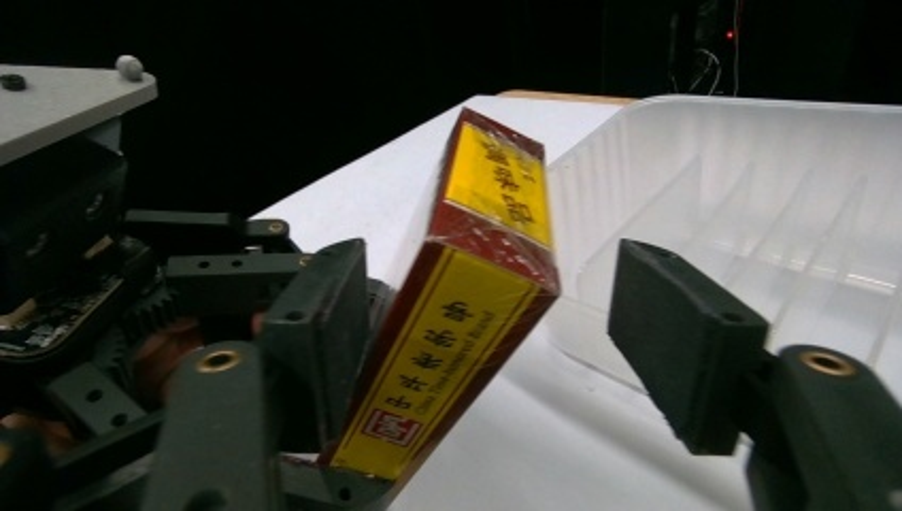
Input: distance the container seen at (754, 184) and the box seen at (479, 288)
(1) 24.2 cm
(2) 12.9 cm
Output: (1) 24.2 cm
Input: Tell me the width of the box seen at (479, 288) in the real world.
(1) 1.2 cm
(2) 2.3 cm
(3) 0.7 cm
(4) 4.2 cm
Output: (2) 2.3 cm
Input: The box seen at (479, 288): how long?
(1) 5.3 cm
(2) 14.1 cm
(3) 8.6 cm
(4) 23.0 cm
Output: (3) 8.6 cm
